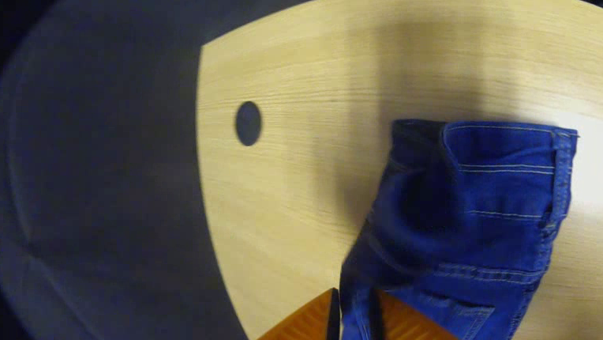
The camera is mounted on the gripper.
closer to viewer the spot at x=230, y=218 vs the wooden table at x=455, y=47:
The wooden table at x=455, y=47.
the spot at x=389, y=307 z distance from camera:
10 centimetres.
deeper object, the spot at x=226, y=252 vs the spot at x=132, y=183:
The spot at x=226, y=252.
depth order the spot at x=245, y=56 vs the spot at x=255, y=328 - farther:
The spot at x=255, y=328.
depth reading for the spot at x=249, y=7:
34 centimetres.
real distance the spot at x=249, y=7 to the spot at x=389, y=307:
48 centimetres.
